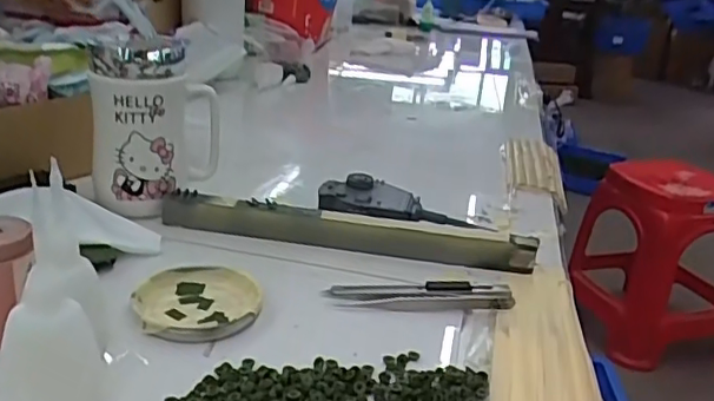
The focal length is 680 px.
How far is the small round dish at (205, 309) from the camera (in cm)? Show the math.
Opposite edges: (131, 304), (262, 304)
Actual size parallel to the image plane ≈ 8.5 cm
Apparent size = 262 − 131 = 131 px
Distance = focal length × actual size / apparent size = 680 × 8.5 / 131 = 44.1 cm
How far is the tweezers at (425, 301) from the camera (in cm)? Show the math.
Opposite edges: (334, 303), (515, 301)
Actual size parallel to the image plane ≈ 12.5 cm
Apparent size = √((515 − 334)² + (303 − 301)²) = 181 px
Distance = focal length × actual size / apparent size = 680 × 12.5 / 181 = 47.0 cm
